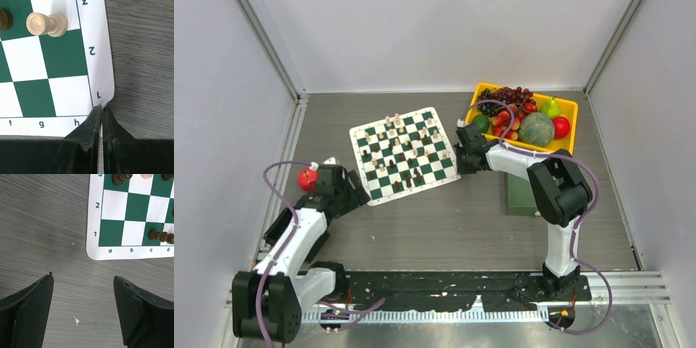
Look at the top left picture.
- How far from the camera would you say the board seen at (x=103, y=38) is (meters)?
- Roughly 0.132m
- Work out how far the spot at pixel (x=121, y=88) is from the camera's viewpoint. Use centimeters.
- Roughly 14.0cm
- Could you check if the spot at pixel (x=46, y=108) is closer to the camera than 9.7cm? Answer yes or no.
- No
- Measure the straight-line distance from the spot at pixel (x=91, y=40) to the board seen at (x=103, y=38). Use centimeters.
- Roughly 0.9cm
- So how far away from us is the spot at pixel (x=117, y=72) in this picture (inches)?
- Roughly 5.4in
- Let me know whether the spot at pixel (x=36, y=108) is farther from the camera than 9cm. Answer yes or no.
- Yes
